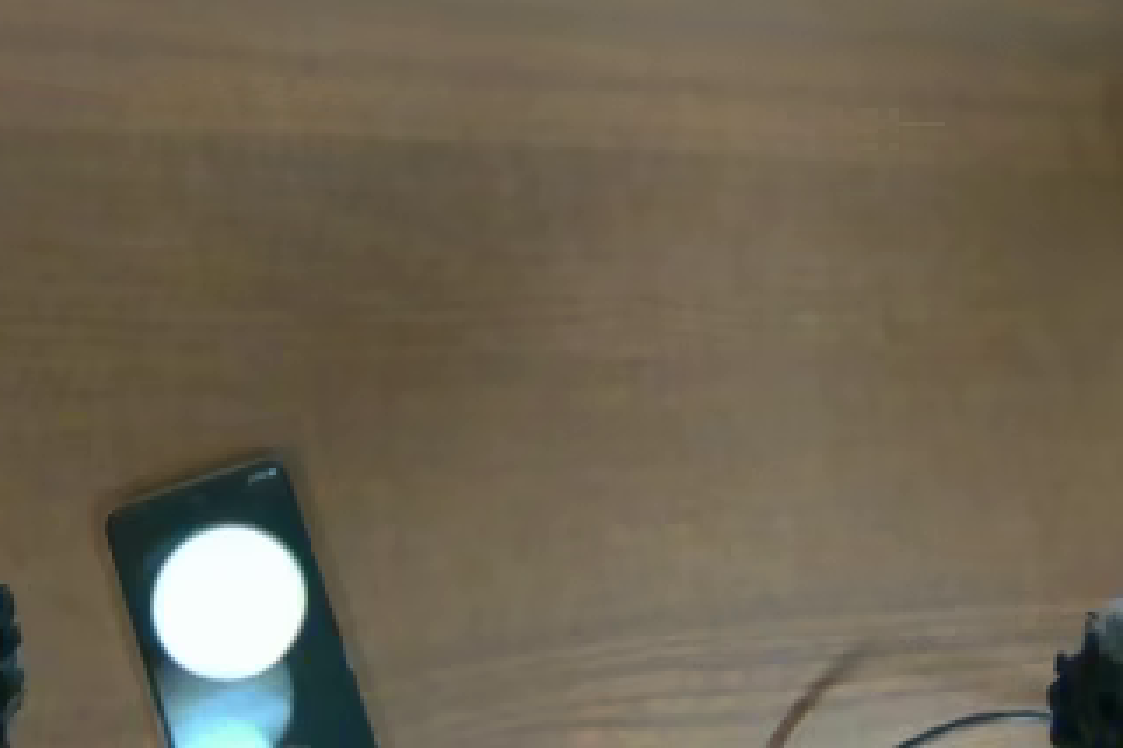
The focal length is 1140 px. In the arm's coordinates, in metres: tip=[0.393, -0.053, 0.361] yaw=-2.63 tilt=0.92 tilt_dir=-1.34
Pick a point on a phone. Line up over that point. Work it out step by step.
Phone: pixel (257, 693)
Going straight down, the gripper lands at: (219, 729)
Gap right in the picture ≈ 0.013 m
Gap up in the picture ≈ 0.012 m
Picture right, in the arm's axes = (cos(yaw), sin(yaw)) = (cos(-2.63), sin(-2.63)) = (-0.872, -0.490)
Picture up, in the arm's axes = (-sin(yaw), cos(yaw)) = (0.490, -0.872)
Move = gap right · picture right + gap up · picture up = 0.013 · (-0.872, -0.490) + 0.012 · (0.490, -0.872) = (-0.005, -0.017) m
Goal = tip + move = (0.393, -0.053) + (-0.005, -0.017) = (0.388, -0.070) m
Distance to move = √((-0.005)² + (-0.017)²) = 0.018 m
Lined up before the move (within 0.02 m)? 0.018 < 0.02, so yes
